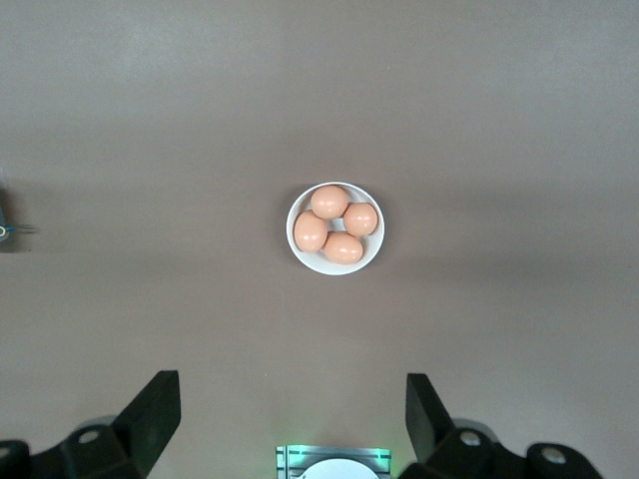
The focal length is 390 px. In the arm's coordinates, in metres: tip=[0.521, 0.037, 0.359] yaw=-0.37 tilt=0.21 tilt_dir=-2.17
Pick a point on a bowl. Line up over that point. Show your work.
Bowl: pixel (334, 229)
Going straight down, the gripper lands at: (322, 207)
Offset right in the image ≈ 0.014 m
Offset up in the image ≈ -0.034 m
Image right, in the arm's axes = (cos(yaw), sin(yaw)) = (cos(-0.37), sin(-0.37)) = (0.932, -0.362)
Image up, in the arm's axes = (-sin(yaw), cos(yaw)) = (0.362, 0.932)
Move = offset right × image right + offset up × image up = 0.014 × (0.932, -0.362) + (-0.034) × (0.362, 0.932) = (0.001, -0.037) m
Target = tip + move = (0.521, 0.037) + (0.001, -0.037) = (0.522, 0.000) m
Length of the move = √(0.001² + (-0.037)²) = 0.037 m
Lined up already (within 0.02 m)? 0.037 ≥ 0.02, so no
